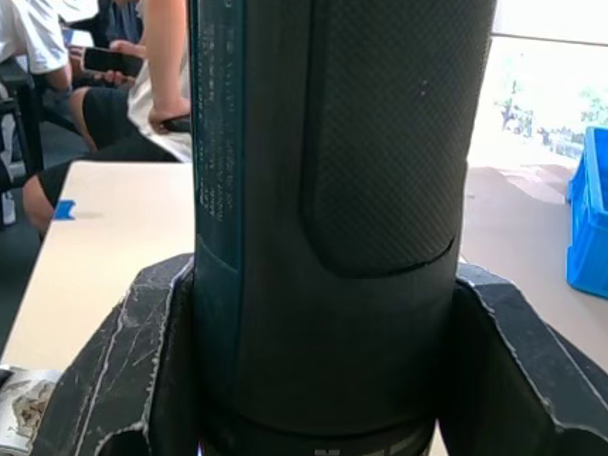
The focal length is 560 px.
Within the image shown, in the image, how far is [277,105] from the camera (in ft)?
0.19

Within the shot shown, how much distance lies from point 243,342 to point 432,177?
3.1 centimetres

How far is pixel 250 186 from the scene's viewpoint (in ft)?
0.20

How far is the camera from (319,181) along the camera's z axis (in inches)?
2.35

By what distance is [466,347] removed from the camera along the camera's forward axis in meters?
0.08

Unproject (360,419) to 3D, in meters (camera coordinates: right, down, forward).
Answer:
(0.007, 0.025, 0.074)

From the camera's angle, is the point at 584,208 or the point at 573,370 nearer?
the point at 573,370

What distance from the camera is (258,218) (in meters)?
0.06

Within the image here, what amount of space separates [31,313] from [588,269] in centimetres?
45.0

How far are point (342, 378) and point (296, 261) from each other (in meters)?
0.02

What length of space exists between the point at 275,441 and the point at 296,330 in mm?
18

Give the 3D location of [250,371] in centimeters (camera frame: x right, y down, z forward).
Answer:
(-0.7, 1.8, 7.2)

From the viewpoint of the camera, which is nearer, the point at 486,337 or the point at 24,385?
the point at 486,337

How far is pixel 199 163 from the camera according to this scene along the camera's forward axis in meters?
0.07

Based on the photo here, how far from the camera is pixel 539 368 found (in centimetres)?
6.4

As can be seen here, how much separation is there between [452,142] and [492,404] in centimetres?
3.2

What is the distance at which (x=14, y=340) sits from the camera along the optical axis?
1.227 ft

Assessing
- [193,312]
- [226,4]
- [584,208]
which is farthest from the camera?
[584,208]

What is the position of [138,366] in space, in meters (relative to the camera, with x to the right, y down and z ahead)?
(-0.019, 0.015, 0.062)

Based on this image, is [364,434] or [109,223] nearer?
[364,434]

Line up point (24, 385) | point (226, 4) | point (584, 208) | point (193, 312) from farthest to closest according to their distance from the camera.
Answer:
point (584, 208) → point (24, 385) → point (193, 312) → point (226, 4)

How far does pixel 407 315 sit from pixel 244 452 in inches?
1.20

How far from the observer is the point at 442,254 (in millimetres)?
70
